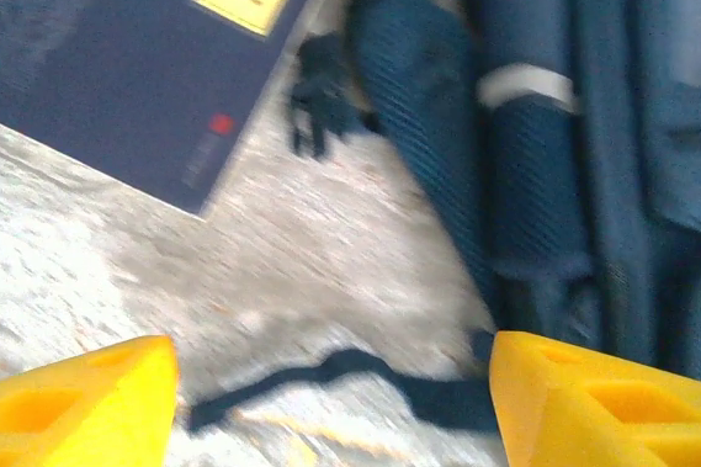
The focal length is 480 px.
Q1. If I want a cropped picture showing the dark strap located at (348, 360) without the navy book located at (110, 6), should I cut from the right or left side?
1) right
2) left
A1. 2

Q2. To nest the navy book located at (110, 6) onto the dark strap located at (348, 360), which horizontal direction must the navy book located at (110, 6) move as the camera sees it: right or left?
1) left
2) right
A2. 2

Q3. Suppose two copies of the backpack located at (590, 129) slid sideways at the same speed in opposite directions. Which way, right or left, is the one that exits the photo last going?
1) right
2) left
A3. 2

